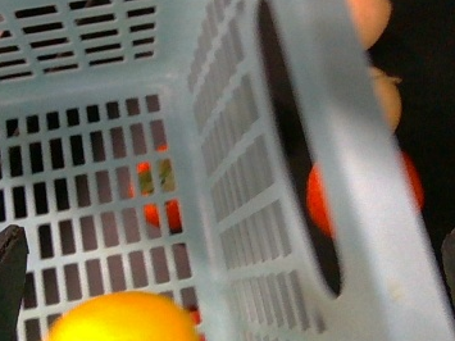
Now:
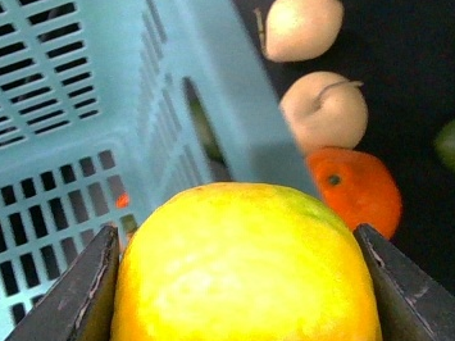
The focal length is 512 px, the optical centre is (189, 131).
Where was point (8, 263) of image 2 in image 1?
[42, 184]
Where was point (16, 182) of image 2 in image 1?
[61, 110]
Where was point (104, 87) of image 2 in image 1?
[164, 28]
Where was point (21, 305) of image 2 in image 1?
[48, 226]
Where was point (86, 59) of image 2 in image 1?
out of view
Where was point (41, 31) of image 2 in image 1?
out of view
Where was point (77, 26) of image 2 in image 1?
out of view
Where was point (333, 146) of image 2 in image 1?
hidden
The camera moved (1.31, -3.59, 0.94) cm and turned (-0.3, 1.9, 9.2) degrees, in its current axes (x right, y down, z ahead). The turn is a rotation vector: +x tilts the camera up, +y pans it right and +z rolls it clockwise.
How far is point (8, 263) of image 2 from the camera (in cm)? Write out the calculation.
In image 1: (42, 184)
Lens distortion: small
Without the rotation = (42, 184) rotated by (0.3, -1.9, -9.2) degrees = (34, 206)
Parallax in y = 206 − 263 = -57 px
Pixels from centre = 206 − 131 = 75 px
Depth = (focal length × move down − pixels from centre × move ahead) / parallax = (512 × (-3.59) − 75 × 0.94) / (-57) = (-1838.08 − 70.5) / (-57) = -1908.58 / (-57) = 33.5 cm
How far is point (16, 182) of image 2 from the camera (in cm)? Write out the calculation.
In image 1: (61, 110)
Lens distortion: small
Without the rotation = (61, 110) rotated by (0.3, -1.9, -9.2) degrees = (41, 129)
Parallax in y = 129 − 182 = -53 px
Pixels from centre = 129 − 131 = -2 px
Depth = (focal length × move down − pixels from centre × move ahead) / parallax = (512 × (-3.59) − (-2) × 0.94) / (-53) = (-1838.08 − (-1.88)) / (-53) = -1836.2 / (-53) = 34.6 cm
